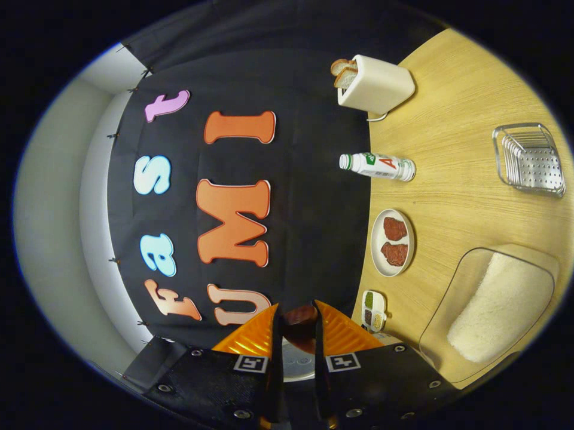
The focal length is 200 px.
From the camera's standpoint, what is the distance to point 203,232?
77.0 cm

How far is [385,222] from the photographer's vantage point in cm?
53.3

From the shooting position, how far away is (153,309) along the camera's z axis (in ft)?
2.774

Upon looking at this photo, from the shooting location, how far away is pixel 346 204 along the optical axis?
761mm

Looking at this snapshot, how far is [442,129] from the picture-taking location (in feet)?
0.832

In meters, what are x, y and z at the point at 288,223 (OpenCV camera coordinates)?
(0.006, 0.037, 0.770)

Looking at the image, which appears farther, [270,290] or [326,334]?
[270,290]

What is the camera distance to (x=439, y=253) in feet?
0.990

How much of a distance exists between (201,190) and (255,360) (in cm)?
78.4

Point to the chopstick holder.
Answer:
(529, 158)

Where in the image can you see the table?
(466,149)

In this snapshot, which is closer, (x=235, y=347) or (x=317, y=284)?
(x=235, y=347)

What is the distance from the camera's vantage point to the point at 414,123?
0.345 meters

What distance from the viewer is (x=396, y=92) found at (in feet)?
0.995

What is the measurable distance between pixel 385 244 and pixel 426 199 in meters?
0.226

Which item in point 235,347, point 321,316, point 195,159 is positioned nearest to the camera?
point 235,347

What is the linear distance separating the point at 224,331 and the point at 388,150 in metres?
1.242

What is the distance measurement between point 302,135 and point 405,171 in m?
0.476

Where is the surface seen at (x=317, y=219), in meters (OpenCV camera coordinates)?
(0.124, 0.021, 0.770)
